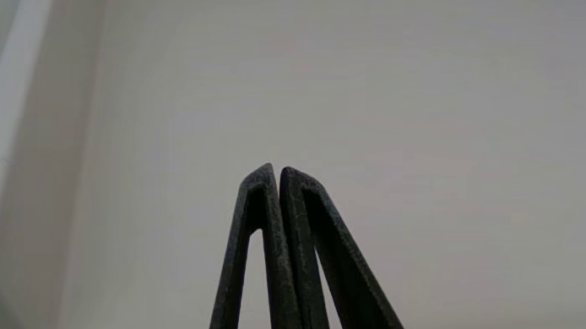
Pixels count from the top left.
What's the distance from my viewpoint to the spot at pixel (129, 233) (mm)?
224 mm
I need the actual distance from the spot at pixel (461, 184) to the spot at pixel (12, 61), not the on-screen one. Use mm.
192 mm
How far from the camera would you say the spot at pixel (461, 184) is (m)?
0.246 m
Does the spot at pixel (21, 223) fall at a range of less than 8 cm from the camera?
no
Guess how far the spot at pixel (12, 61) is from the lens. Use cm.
20.1 cm
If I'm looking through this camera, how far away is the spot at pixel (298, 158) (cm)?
25.3 cm
